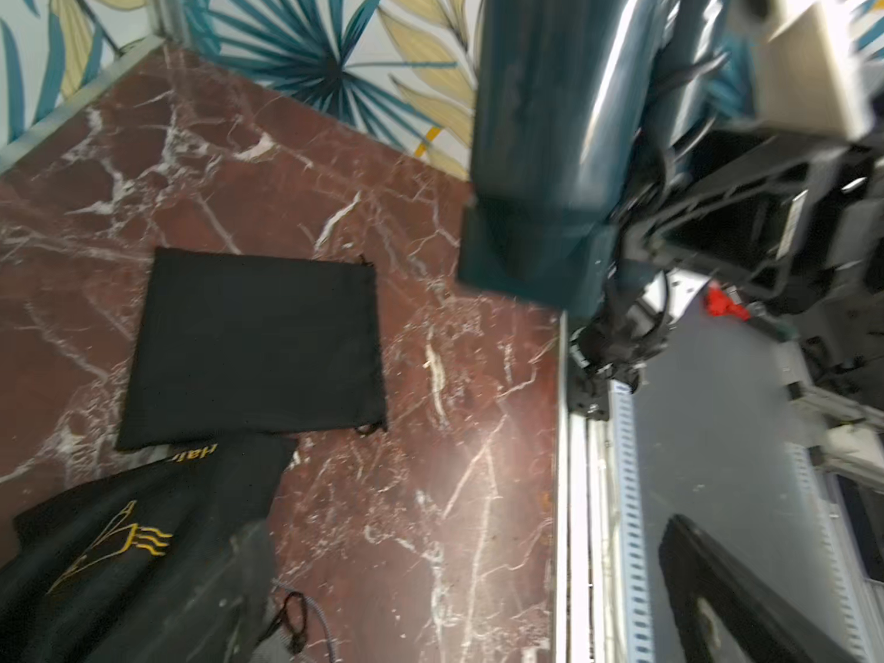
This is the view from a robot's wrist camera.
If the dark teal hair dryer were pushed toward the right edge of the photo, would it get horizontally farther from the black cloth pouch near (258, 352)? Yes
Splitting the image with a vertical line between the black cloth pouch and the dark teal hair dryer, is the black cloth pouch in the right or left part? Left
In a top-to-bottom list of what's in the photo, would the black cloth pouch be placed after the dark teal hair dryer? Yes
